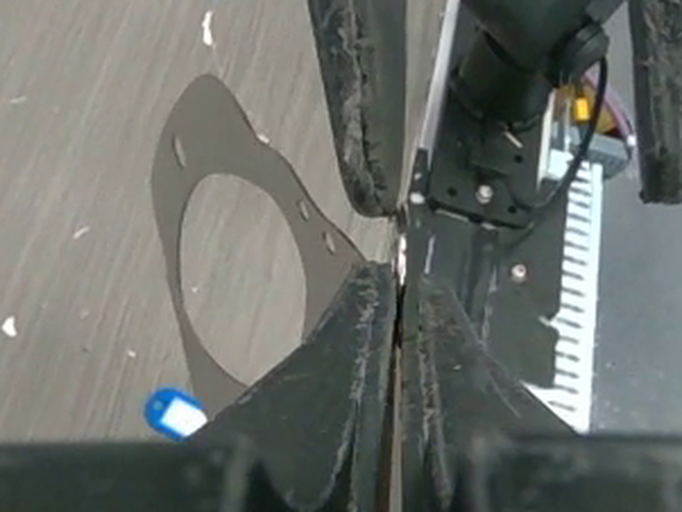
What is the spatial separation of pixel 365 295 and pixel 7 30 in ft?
1.78

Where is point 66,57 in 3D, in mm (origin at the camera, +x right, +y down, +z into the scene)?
(-168, -123, 606)

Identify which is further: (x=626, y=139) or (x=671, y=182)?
(x=626, y=139)

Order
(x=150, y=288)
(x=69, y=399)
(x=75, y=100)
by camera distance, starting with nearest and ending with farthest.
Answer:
(x=69, y=399) → (x=150, y=288) → (x=75, y=100)

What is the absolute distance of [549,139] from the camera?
650mm

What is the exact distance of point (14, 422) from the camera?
50.2cm

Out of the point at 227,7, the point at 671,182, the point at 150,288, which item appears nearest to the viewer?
the point at 671,182

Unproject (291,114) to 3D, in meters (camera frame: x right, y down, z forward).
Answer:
(-0.031, -0.091, 0.622)

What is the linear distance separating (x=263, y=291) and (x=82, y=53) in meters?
0.19

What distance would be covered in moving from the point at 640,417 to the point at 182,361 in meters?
0.27

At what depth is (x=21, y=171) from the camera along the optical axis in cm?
56.4

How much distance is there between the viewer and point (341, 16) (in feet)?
0.44

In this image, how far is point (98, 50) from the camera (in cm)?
61.3

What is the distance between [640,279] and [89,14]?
391mm

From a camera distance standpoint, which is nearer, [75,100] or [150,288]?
[150,288]

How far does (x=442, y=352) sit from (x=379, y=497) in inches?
0.79

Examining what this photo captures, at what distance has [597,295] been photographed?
60.7 centimetres

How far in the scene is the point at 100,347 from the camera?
528 millimetres

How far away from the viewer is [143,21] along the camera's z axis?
631mm

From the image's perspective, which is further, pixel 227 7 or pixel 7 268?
pixel 227 7

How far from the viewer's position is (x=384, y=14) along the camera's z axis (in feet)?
0.46

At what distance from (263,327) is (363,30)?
16.85 inches

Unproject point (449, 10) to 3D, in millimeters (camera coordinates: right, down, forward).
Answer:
(80, -180, 700)
